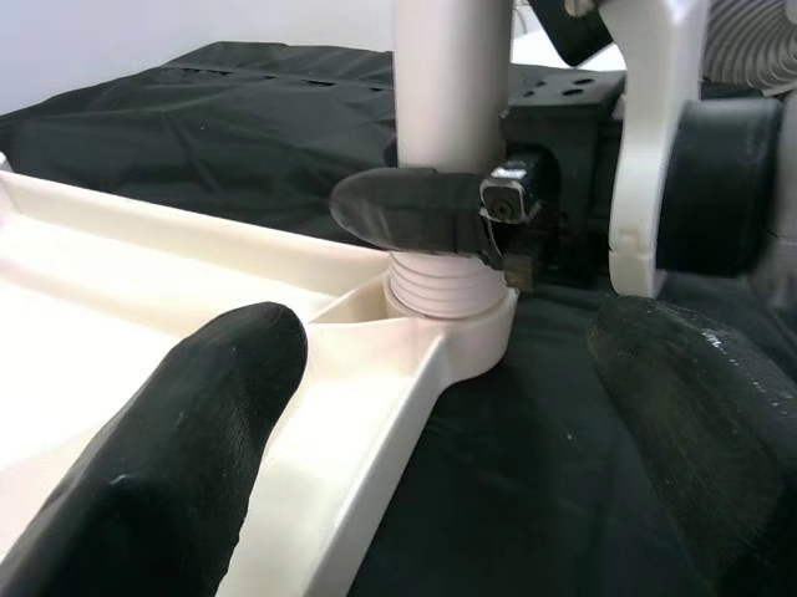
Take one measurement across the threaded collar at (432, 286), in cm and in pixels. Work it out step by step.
Physical size: about 4.6 cm
Edge pixels: (385, 283), (507, 291)
Size in the image = sqrt((507 - 385)^2 + (291 - 283)^2) = 122 px
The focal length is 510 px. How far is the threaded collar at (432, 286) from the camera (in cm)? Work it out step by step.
Depth = focal length * physical size / size in the image = 510 * 4.6 / 122 = 19.2 cm
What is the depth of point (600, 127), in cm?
12.4
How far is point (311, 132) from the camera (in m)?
0.359
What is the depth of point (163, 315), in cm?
22.6
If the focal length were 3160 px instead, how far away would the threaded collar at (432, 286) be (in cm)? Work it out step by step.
Depth = focal length * physical size / size in the image = 3160 * 4.6 / 122 = 119.1 cm
